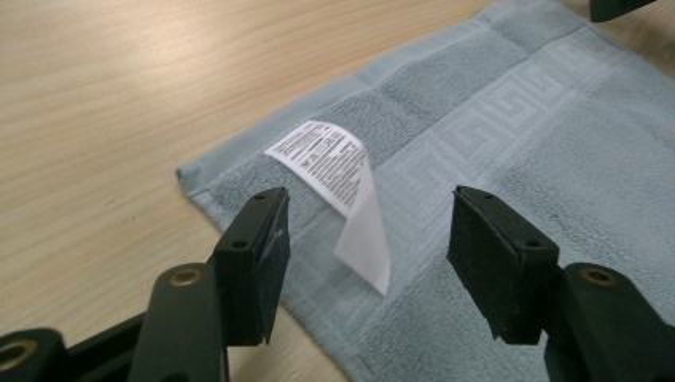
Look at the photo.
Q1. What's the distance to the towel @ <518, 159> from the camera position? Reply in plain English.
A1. 19.7 cm or so.

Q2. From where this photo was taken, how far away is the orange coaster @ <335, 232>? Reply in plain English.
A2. This photo doesn't show any orange coaster.

